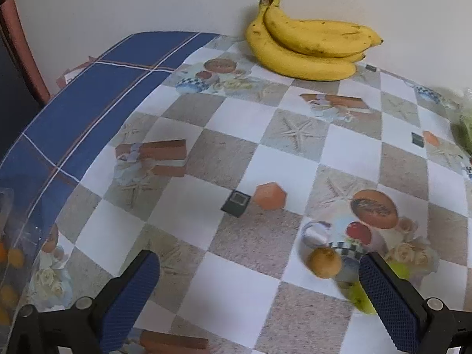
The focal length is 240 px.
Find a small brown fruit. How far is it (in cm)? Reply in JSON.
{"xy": [325, 261], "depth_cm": 17.0}
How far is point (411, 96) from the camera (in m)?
0.318
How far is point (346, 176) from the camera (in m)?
0.235
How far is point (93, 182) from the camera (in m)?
0.231
